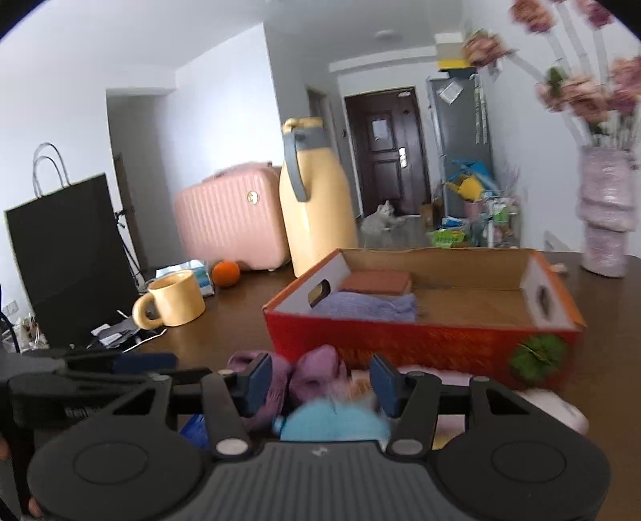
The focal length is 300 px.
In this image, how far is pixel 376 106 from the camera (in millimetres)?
3973

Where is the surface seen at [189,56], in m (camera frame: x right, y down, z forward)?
(-1.522, -2.683, 2.390)

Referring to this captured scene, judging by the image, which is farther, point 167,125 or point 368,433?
point 167,125

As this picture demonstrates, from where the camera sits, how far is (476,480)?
4.2 centimetres

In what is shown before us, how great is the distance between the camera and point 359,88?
12.795 feet

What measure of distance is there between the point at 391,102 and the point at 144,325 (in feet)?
15.464

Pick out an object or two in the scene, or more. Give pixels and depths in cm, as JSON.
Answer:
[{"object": "black paper bag", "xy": [68, 260], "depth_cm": 42.8}, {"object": "bow", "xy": [313, 376], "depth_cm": 24.9}, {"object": "folded lilac towel", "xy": [369, 306], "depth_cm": 36.4}, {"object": "blue plush ball", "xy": [333, 421], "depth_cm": 20.1}, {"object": "box", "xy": [421, 340], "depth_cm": 25.4}]

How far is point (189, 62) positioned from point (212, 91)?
2.108ft

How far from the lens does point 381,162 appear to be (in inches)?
171.06

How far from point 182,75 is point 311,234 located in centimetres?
361.5

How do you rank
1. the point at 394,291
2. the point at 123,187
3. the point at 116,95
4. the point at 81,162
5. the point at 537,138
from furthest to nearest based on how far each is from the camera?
1. the point at 123,187
2. the point at 116,95
3. the point at 81,162
4. the point at 537,138
5. the point at 394,291

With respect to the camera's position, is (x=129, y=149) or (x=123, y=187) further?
(x=123, y=187)

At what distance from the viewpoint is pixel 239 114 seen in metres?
2.595

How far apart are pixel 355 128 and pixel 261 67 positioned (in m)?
2.292

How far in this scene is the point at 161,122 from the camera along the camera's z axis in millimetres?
2971

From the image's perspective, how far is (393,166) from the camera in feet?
14.115

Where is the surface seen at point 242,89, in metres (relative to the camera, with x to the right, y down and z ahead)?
(-0.804, -2.044, 2.464)

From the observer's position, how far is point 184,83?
8.652ft
